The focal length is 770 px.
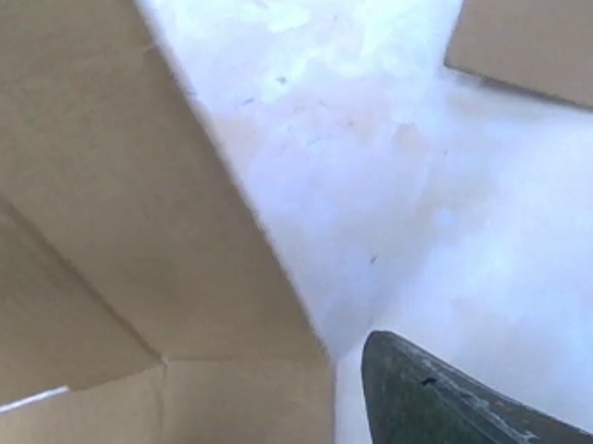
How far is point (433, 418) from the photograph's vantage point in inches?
4.63

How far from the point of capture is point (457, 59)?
221 mm

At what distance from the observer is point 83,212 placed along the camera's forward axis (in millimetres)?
140

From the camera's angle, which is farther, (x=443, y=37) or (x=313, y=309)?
(x=443, y=37)

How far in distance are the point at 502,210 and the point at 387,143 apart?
0.037 metres

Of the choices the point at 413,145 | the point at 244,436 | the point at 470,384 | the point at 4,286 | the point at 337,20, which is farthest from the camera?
the point at 337,20

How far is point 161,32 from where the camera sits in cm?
26.3

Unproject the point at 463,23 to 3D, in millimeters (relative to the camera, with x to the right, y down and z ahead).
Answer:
(45, -55, 223)

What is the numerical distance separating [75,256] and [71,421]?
0.271ft

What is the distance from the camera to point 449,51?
0.727 ft

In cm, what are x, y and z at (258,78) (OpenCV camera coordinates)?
(-1.3, -4.6, 24.8)

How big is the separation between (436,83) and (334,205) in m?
0.047

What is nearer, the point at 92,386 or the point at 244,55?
the point at 92,386

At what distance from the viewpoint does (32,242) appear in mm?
149

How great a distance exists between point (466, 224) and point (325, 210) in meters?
0.039

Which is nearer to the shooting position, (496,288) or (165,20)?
(496,288)

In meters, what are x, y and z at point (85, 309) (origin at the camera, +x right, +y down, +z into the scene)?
(-0.052, 0.021, 0.181)

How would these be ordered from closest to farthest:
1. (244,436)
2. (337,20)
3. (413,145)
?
1. (244,436)
2. (413,145)
3. (337,20)

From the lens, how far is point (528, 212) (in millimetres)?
216

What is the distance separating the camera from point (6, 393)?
212mm

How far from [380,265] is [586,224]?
0.174ft

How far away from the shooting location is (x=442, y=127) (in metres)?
0.230
